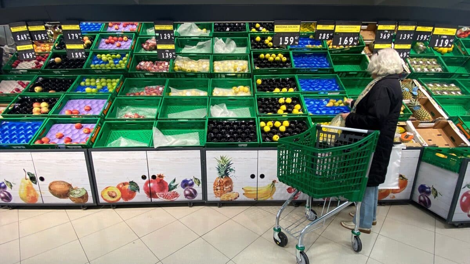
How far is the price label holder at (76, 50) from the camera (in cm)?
307.0
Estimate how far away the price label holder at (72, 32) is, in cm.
282.8
